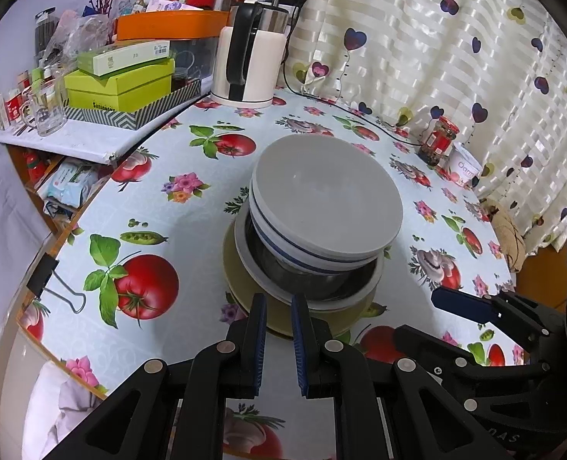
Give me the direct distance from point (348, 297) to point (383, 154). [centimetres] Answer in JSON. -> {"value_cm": 41.3}
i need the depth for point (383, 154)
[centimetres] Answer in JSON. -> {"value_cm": 47.2}
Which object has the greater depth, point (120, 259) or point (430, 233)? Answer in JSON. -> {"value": "point (430, 233)"}
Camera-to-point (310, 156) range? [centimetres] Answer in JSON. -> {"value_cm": 17.9}
